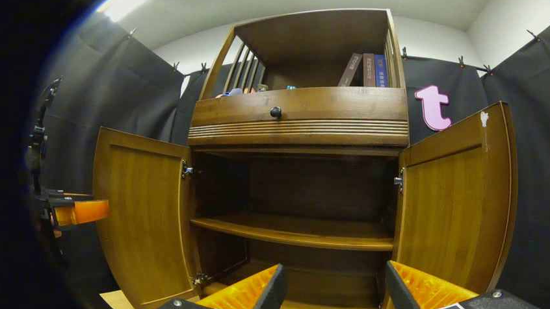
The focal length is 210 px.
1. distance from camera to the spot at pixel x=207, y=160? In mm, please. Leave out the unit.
626
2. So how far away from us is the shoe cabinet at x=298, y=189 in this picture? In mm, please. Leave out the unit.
806
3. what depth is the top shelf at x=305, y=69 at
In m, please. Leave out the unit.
0.898
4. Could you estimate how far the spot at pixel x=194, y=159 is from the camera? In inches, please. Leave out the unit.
22.4
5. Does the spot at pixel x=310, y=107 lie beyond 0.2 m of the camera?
yep
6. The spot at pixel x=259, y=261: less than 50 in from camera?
yep
